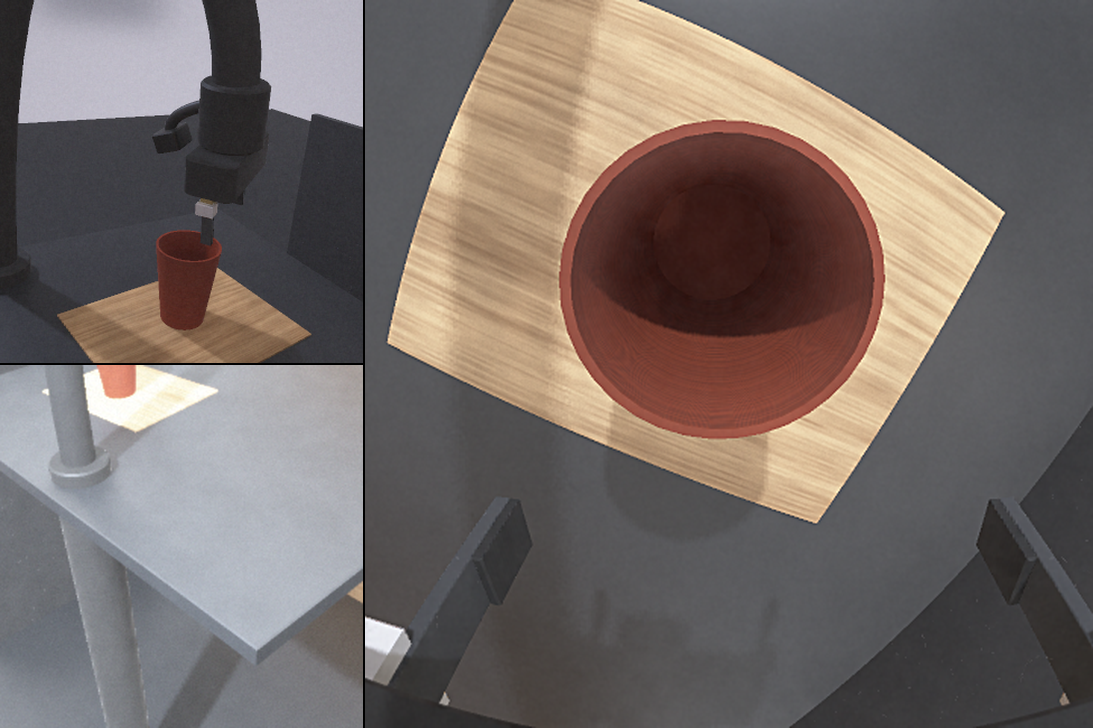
* **range to the cup at column 722, row 279:** 8.9 inches
* **3D distance between the cup at column 722, row 279 and the surface at column 972, row 675:** 22.1 inches
* **the surface at column 972, row 675 z distance from camera:** 18.6 inches
* **the surface at column 925, row 552 / the surface at column 534, row 120 distance:** 13.3 inches
